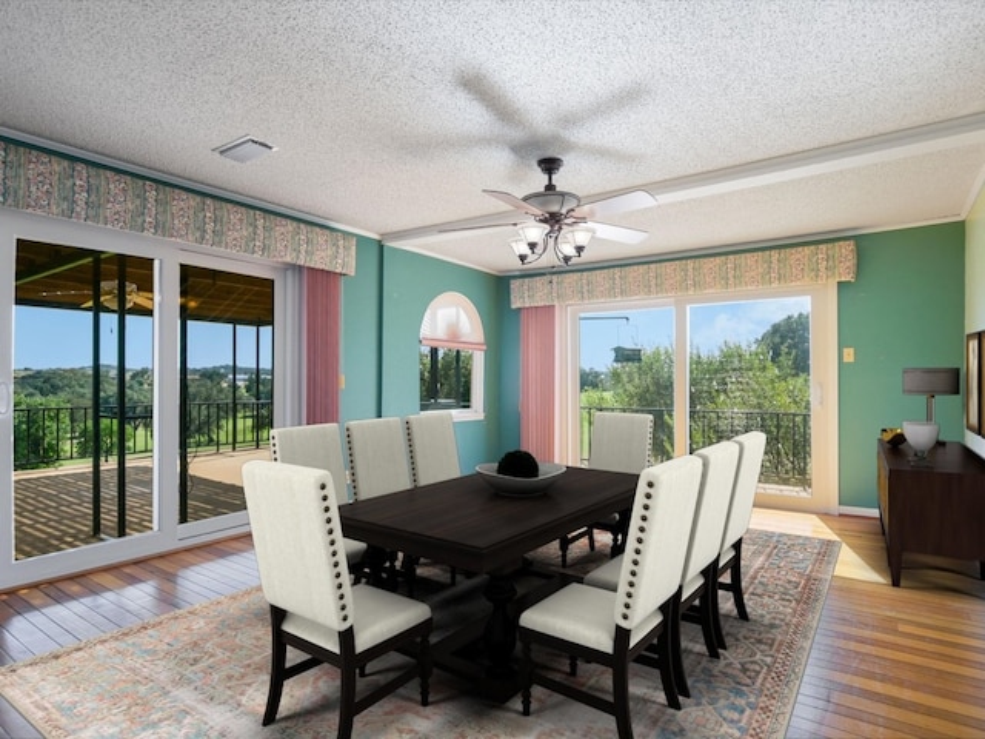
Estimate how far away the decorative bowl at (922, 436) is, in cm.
353.9
